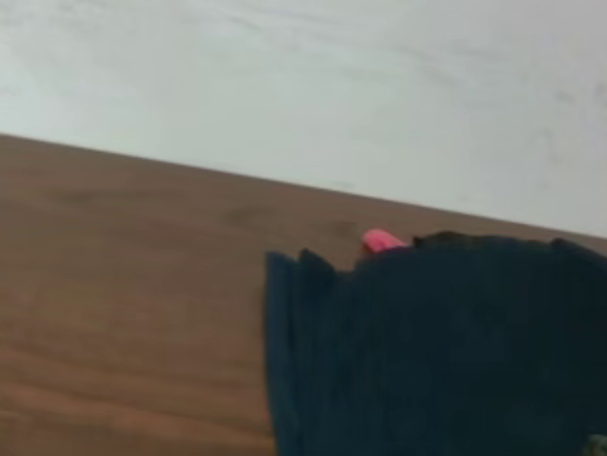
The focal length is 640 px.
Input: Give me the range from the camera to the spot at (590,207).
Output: Estimated at 0.650m.
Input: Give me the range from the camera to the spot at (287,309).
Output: Estimated at 0.419m.
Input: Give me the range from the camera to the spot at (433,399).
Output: Estimated at 0.363m.
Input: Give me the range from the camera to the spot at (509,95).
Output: Estimated at 0.598m.
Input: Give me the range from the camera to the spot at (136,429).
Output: Estimated at 0.313m.
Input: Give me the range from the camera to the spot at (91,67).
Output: Estimated at 0.567m.
